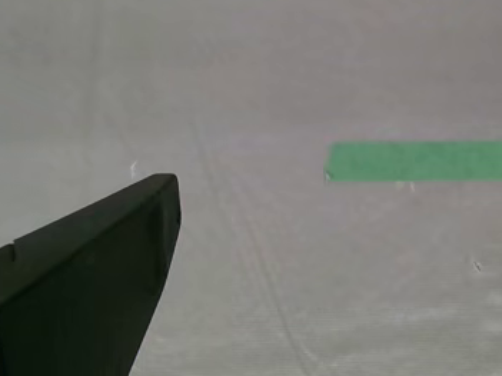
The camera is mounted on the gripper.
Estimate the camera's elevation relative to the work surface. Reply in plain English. It's 10.2 in up.
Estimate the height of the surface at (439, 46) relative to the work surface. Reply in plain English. It's 0.0 in up.
